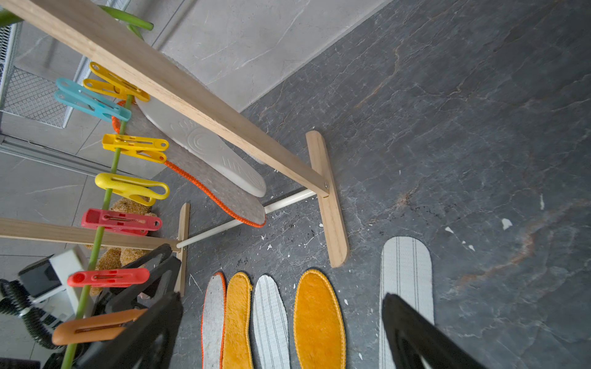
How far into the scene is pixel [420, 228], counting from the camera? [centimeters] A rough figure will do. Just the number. 26
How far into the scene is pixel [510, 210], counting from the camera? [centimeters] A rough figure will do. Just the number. 21
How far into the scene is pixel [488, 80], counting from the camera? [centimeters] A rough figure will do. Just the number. 26
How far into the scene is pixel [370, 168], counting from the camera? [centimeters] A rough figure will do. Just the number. 31
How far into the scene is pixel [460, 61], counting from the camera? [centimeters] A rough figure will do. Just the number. 28
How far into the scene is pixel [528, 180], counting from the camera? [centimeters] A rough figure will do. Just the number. 21
